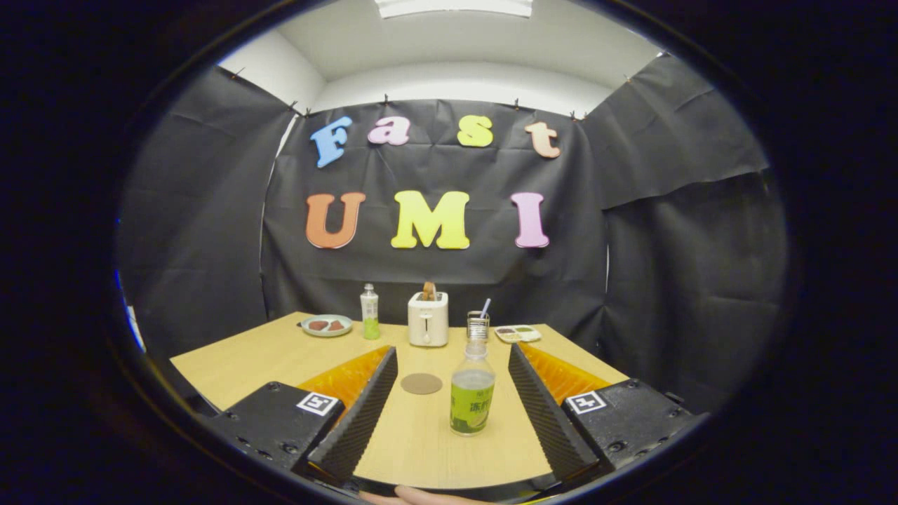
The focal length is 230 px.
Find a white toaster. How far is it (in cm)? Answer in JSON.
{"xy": [428, 319], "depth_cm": 64.2}
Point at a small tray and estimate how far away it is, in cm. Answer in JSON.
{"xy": [518, 333], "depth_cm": 73.5}
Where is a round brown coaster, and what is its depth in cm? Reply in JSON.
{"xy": [421, 384], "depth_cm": 41.6}
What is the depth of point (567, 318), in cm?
94.4
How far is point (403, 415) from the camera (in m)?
0.294
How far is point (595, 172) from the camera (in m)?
0.964
